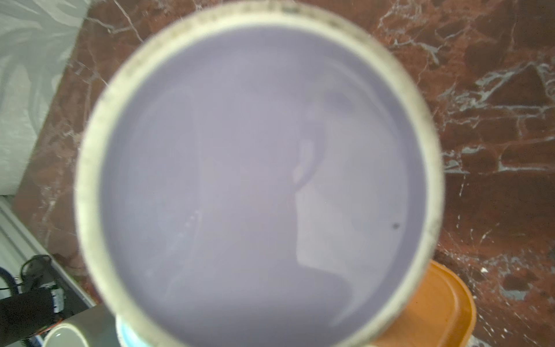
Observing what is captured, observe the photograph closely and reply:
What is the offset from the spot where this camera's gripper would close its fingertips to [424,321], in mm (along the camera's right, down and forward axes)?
(148, 80, 91)

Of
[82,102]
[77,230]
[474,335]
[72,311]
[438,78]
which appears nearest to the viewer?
[474,335]

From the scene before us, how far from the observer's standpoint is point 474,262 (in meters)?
0.182

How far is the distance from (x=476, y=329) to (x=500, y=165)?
0.142 metres

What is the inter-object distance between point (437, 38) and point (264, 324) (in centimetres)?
29.8

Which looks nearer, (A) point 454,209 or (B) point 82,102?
(A) point 454,209

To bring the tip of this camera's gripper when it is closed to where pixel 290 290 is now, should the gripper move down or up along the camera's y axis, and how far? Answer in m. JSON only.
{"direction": "up", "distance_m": 0.018}

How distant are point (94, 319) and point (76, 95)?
42.7 centimetres

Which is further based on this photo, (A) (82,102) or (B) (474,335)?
(A) (82,102)

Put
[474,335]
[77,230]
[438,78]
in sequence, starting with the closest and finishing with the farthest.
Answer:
[474,335] < [438,78] < [77,230]

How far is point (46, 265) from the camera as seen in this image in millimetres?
362

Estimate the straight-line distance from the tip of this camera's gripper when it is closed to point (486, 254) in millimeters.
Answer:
219

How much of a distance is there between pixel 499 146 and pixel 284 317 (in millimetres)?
254

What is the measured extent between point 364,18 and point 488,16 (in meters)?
0.116

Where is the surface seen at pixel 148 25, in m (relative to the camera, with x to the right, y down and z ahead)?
(-0.222, -0.256, 0.357)

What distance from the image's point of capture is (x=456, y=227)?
0.619 ft

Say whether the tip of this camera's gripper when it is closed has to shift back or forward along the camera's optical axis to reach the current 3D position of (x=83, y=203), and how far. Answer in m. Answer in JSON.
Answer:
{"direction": "back", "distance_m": 0.033}

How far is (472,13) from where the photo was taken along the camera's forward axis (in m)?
0.204

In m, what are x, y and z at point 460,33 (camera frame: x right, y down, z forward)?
(0.200, -0.139, 0.205)

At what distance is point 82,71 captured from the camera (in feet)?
1.325

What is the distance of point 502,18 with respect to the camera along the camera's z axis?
0.642ft

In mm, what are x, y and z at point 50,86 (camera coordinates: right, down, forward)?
(-519, -198, 462)

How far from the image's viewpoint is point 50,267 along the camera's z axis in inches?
14.16

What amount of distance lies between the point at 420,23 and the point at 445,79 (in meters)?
0.067

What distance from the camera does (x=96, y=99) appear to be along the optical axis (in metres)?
0.380

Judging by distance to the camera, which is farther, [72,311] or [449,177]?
[72,311]

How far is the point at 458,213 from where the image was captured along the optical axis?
0.621 ft
